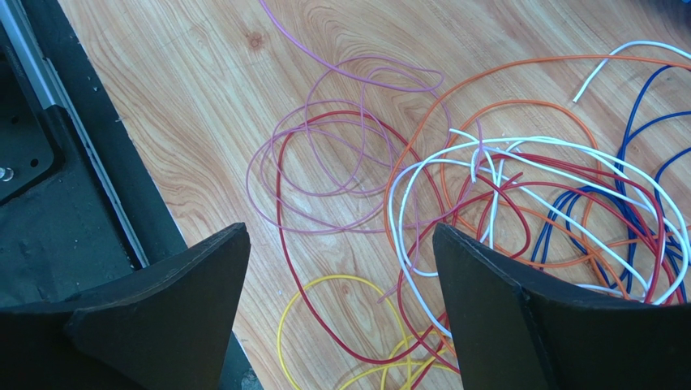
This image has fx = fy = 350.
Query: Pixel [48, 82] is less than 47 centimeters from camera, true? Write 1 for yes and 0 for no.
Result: 1
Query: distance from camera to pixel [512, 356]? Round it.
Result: around 8 centimeters
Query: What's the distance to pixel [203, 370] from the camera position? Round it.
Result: around 10 centimeters
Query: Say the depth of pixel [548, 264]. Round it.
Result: around 20 centimeters
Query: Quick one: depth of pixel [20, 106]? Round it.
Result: around 26 centimeters
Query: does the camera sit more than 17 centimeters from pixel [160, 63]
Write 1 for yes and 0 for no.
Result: 1
